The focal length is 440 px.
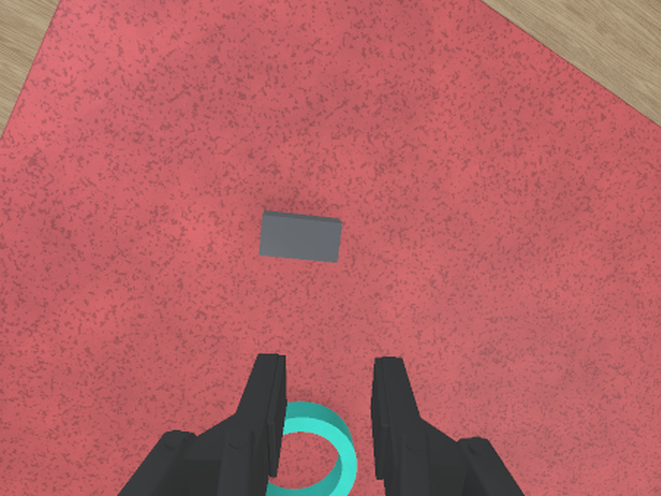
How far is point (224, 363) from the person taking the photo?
0.377m

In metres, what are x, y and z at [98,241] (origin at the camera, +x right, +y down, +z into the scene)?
(-0.178, -0.005, 0.345)

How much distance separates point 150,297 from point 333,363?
162mm

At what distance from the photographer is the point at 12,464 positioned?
37.8 cm

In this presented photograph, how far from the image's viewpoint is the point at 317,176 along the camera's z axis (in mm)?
351

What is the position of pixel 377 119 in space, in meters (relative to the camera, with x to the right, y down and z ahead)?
(0.038, -0.102, 0.346)

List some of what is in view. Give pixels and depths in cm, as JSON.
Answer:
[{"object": "block", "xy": [299, 236], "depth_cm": 33.3}]

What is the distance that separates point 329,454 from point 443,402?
0.115m

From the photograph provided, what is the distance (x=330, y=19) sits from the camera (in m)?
0.327

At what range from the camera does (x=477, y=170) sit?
0.363 meters

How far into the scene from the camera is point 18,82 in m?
0.940

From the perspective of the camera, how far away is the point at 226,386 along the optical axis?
1.253ft

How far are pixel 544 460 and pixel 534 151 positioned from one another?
30.2 centimetres

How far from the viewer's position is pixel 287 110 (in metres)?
0.338
